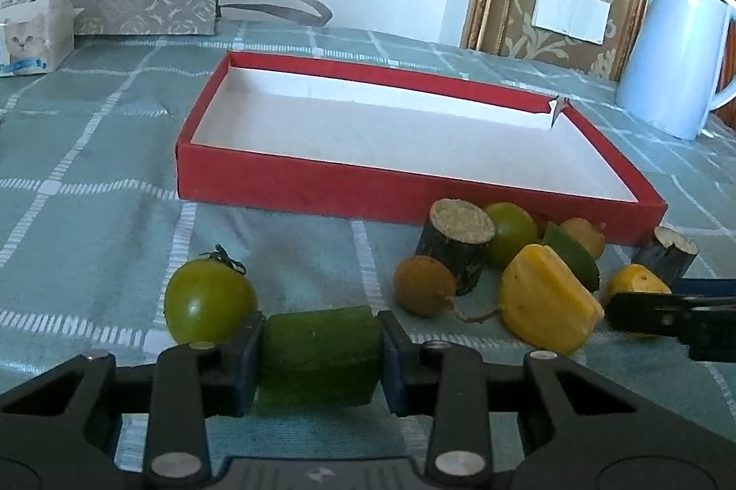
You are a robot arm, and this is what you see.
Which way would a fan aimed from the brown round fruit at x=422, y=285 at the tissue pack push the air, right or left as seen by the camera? left
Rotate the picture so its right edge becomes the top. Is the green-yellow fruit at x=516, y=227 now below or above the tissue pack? above
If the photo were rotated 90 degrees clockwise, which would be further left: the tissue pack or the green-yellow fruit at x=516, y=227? the green-yellow fruit
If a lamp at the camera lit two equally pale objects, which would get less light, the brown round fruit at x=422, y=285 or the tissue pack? the tissue pack
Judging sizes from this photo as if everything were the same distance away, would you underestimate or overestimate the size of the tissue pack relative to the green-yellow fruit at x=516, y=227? underestimate
